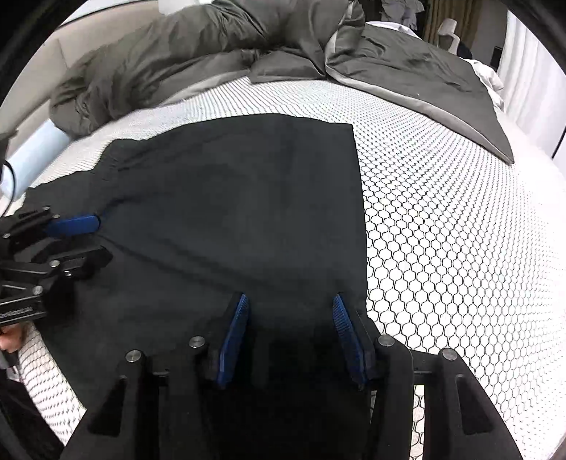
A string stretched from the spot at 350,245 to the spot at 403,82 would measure 450 millimeters.
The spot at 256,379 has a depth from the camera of 94 millimeters.
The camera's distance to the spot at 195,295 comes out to 123 millimeters.
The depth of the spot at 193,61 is 476 millimeters.
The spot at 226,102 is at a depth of 389 millimeters.
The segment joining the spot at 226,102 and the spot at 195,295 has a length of 403 millimeters.
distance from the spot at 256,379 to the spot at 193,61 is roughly 727 millimeters
